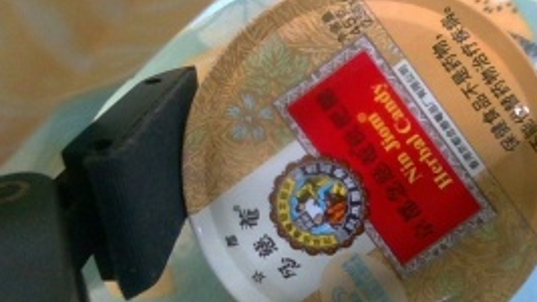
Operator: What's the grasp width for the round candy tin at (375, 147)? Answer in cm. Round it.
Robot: I'd say 6 centimetres.
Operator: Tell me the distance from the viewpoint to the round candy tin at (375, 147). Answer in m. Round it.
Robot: Estimated at 0.07 metres.
